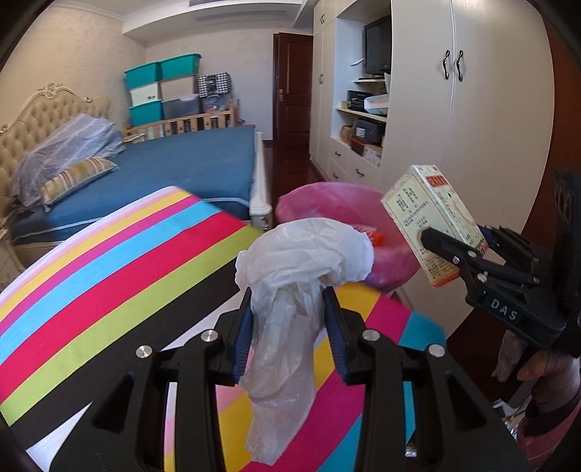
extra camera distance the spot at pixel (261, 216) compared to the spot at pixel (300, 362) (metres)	0.760
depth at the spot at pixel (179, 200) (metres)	0.404
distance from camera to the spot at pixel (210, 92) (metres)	2.474
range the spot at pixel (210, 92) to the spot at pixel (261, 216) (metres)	2.735
